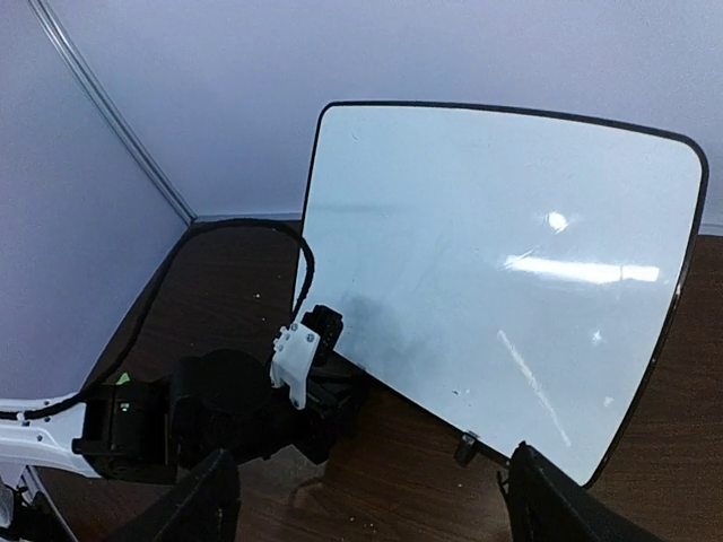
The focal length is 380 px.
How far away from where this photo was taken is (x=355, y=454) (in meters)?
0.384

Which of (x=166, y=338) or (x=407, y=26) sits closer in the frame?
(x=407, y=26)

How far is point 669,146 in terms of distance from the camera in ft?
0.615

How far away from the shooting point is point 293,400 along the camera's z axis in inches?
13.05

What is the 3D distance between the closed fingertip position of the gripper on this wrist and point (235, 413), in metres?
0.174

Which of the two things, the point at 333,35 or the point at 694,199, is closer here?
the point at 694,199

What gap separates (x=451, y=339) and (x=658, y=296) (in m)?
0.181

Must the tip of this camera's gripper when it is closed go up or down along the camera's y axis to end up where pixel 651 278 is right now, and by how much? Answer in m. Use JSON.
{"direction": "up", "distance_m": 0.048}

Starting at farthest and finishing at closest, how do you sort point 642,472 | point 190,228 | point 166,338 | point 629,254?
point 190,228 > point 166,338 > point 642,472 > point 629,254

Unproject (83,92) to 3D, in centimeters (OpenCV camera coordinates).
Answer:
(-62.5, -38.9, 61.8)

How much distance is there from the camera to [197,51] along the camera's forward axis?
508 mm

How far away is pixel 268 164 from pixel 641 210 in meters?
0.603

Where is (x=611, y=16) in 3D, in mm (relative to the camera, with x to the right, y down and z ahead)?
(250, -258, 276)

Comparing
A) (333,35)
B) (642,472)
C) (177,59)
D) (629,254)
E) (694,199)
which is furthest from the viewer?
(177,59)

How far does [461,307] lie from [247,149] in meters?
0.512

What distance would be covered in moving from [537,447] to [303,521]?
0.255m

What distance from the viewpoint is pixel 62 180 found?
61.6 cm

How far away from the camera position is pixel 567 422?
0.253 meters

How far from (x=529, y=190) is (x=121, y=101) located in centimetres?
83.3

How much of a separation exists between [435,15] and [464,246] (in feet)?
0.881

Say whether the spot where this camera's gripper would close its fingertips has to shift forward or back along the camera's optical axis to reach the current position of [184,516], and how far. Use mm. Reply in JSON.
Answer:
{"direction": "back", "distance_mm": 32}

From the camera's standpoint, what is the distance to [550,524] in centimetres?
6.5

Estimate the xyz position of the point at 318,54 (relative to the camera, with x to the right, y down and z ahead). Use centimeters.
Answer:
(-6.6, -28.7, 45.6)

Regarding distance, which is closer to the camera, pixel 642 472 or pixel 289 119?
pixel 642 472

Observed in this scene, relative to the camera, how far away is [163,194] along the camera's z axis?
2.805 feet

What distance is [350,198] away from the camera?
409mm

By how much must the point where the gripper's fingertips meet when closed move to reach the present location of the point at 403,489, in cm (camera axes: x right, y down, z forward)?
(3.5, 16.8, 25.0)
